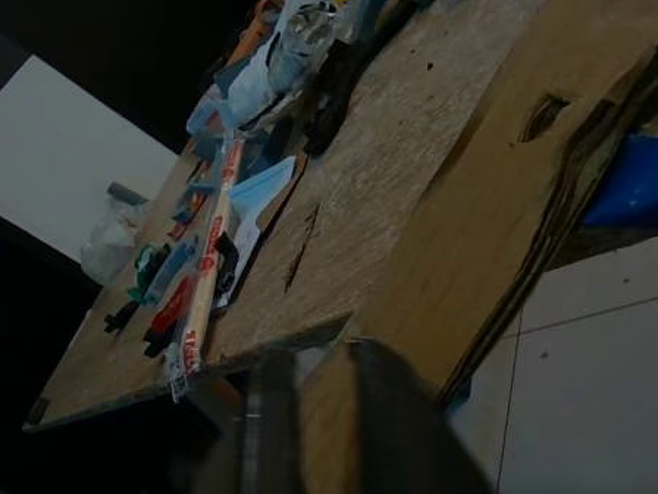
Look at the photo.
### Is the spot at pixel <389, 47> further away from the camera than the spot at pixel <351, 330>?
Yep

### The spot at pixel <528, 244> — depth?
5.3 in

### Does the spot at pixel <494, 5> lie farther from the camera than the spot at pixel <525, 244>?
Yep

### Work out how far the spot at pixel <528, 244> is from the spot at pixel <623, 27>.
2.4 in

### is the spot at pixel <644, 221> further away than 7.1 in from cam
Nope

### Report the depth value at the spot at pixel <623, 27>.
6.0 in

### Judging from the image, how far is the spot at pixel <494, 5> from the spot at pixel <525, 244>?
7.1 in

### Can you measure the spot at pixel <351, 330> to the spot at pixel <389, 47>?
9.4 in

